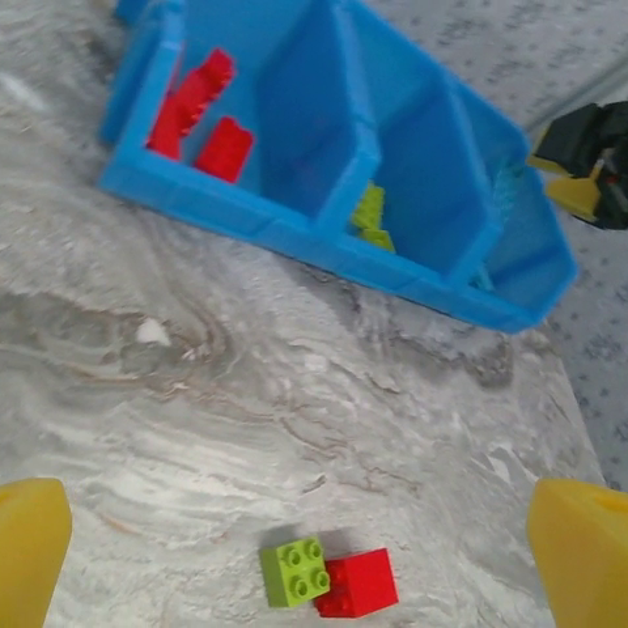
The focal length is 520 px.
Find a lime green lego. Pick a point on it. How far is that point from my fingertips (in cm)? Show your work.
Where the fingertips would meet: pixel (297, 507), depth ≈ 9.3 cm
Lime green lego: pixel (297, 578), depth ≈ 28.6 cm
Ahead = object depth − fingertip depth = 28.6 − 9.3 = 19.3 cm
Right of the fingertips ≈ 0.3 cm
Down from the fingertips ≈ 11.3 cm
Distance = √(ahead² + right² + down²) = √(19.3² + 0.3² + 11.3²) = 22.4 cm
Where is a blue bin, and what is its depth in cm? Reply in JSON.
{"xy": [346, 105], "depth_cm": 37.0}
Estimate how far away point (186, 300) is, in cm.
34.5
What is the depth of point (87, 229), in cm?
32.0
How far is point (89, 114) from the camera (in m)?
0.36
